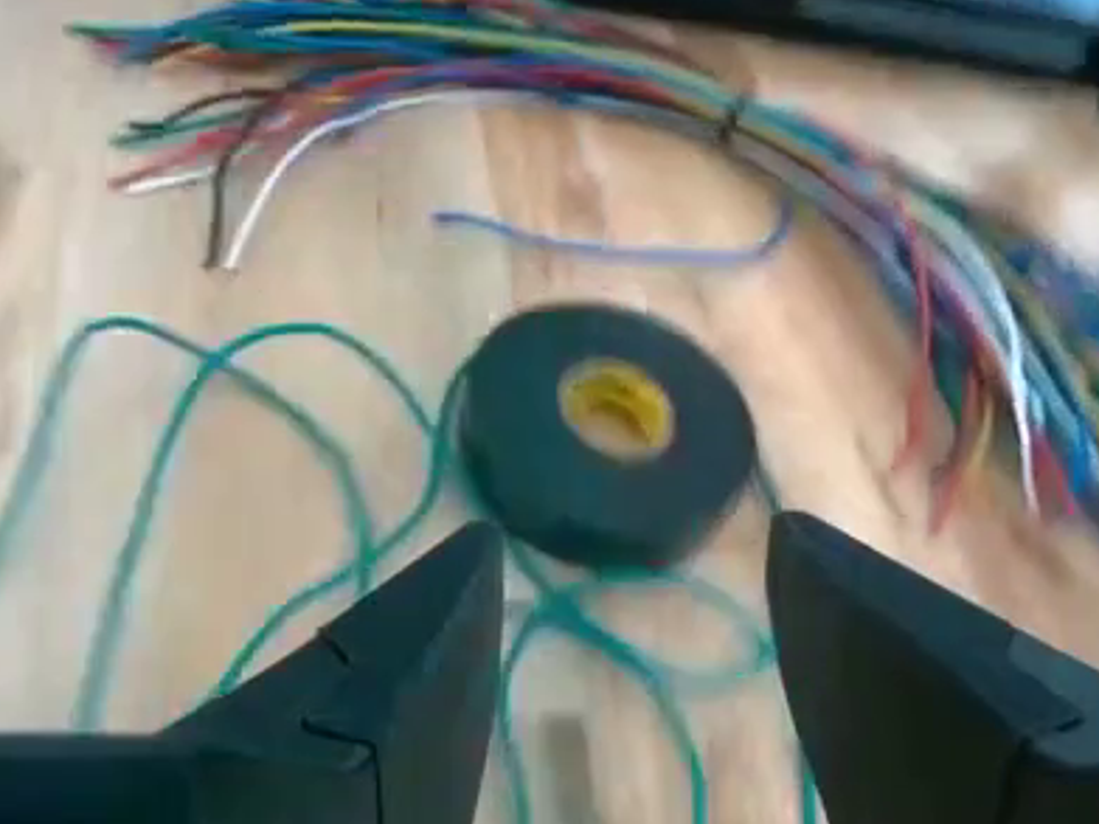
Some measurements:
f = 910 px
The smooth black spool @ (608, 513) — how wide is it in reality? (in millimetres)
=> about 77 millimetres
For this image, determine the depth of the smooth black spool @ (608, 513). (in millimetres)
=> about 221 millimetres
